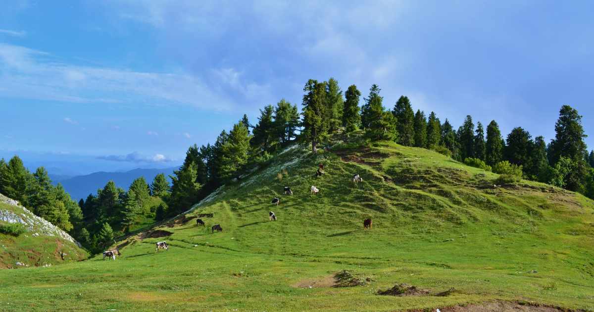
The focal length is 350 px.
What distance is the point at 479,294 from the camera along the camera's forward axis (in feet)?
68.9

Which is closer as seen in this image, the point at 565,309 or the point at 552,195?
the point at 565,309

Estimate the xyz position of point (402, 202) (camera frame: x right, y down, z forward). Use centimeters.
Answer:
(1657, 726, 5462)

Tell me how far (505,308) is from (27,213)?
83.7 metres

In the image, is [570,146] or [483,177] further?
[570,146]

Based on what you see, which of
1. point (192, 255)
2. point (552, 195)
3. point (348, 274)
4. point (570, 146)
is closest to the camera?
point (348, 274)

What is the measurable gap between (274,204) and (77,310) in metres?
45.5

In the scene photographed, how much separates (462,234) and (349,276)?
2174 centimetres

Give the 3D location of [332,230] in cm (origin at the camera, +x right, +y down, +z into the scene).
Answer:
(508, 1047, 4928)

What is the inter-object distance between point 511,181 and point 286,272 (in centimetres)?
4454

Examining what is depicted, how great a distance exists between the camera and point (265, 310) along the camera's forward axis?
59.9ft

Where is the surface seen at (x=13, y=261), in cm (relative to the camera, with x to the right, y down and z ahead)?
(-4263, 1590, 5241)

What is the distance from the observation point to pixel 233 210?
6456 centimetres

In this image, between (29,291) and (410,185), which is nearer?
(29,291)

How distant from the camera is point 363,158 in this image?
249 feet

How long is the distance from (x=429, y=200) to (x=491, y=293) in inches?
1307

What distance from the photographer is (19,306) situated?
1872 centimetres

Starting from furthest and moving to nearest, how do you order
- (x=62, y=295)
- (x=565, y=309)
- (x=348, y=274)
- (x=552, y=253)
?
(x=552, y=253) → (x=348, y=274) → (x=62, y=295) → (x=565, y=309)

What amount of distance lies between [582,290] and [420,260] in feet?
42.4

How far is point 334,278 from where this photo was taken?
27516 mm

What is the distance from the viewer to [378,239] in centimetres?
4353

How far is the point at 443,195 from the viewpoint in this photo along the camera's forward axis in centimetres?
5475

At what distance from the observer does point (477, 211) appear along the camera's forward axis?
48562 mm
